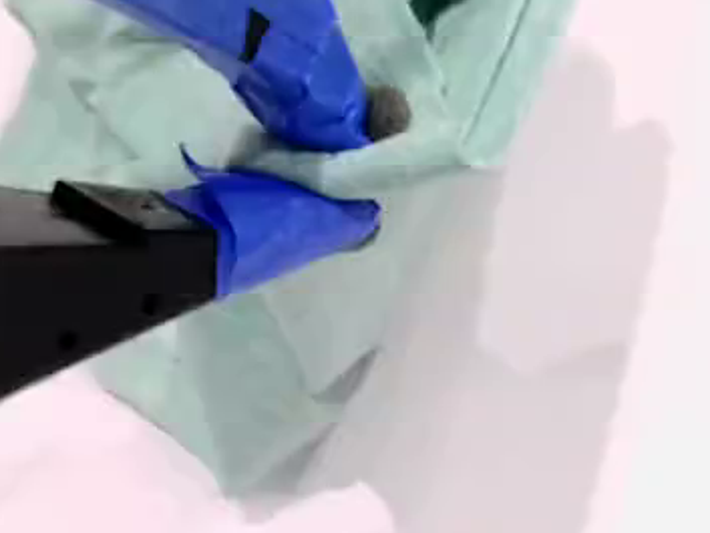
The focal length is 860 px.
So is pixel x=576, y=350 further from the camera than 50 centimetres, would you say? no
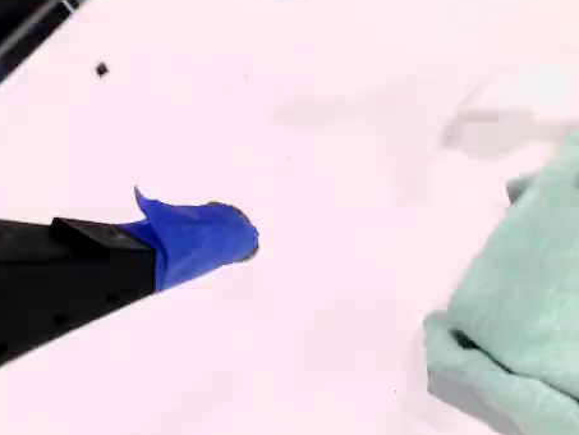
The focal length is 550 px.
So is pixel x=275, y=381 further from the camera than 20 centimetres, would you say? yes
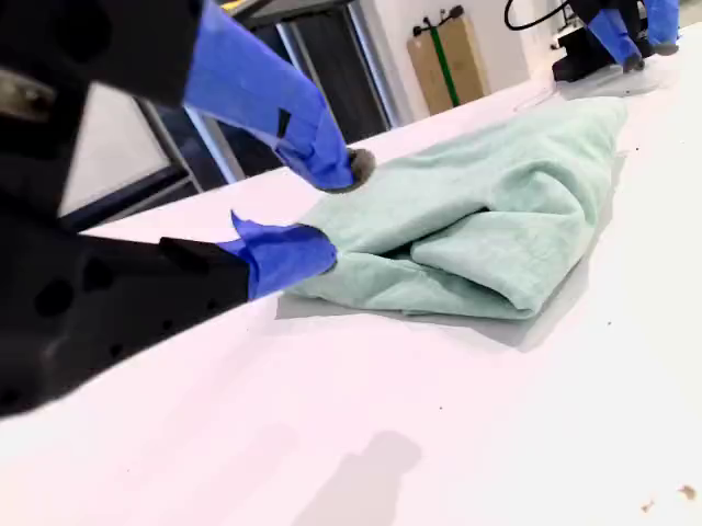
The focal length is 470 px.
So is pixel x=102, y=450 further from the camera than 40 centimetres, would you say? no
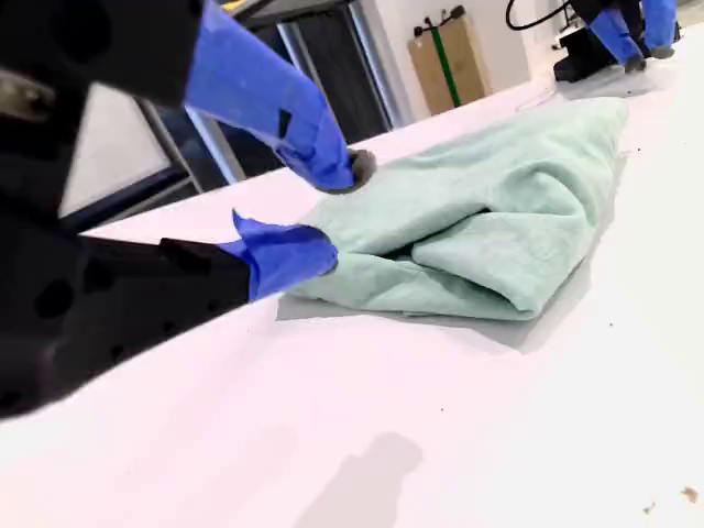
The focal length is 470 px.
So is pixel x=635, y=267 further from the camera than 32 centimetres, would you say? no
